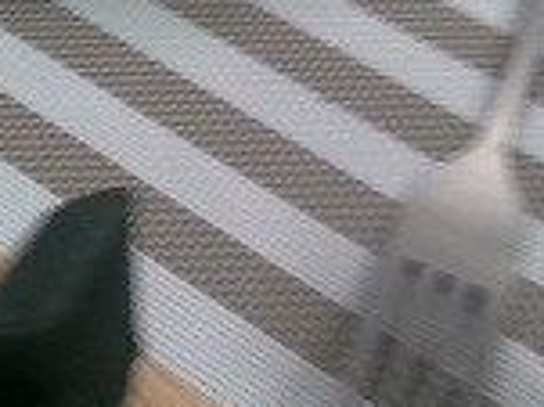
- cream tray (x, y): no cream tray in view
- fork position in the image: x=455, y=243
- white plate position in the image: no white plate visible
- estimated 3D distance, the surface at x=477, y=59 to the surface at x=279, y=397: 79 mm
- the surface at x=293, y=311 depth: 137 mm
